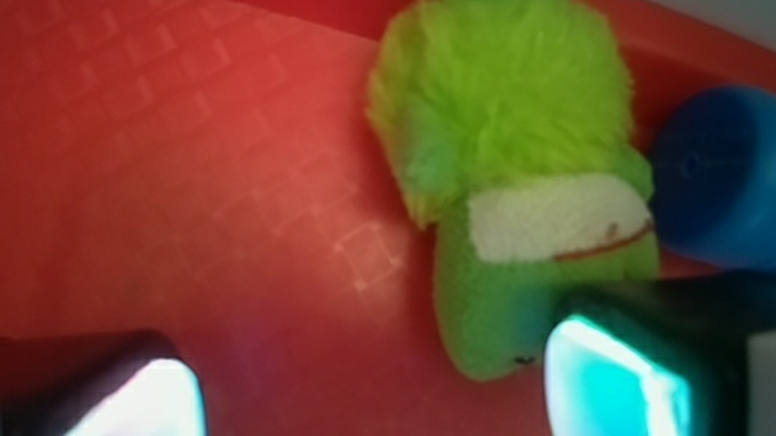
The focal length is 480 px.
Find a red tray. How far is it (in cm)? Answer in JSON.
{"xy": [160, 21], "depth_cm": 9.3}
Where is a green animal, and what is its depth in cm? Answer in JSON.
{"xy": [500, 113], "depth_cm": 6.6}
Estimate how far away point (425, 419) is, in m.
0.088
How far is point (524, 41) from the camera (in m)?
0.067
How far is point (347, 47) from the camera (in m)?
0.097
